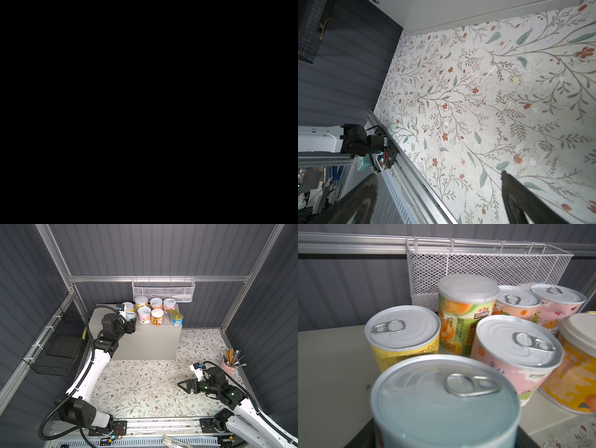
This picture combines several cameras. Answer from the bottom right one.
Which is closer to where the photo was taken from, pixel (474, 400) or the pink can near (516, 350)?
pixel (474, 400)
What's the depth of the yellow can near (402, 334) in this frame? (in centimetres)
11.9
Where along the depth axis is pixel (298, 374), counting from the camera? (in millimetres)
142
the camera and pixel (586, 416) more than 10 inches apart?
no
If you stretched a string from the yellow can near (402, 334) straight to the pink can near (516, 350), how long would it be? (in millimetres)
104
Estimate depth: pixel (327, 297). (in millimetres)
303
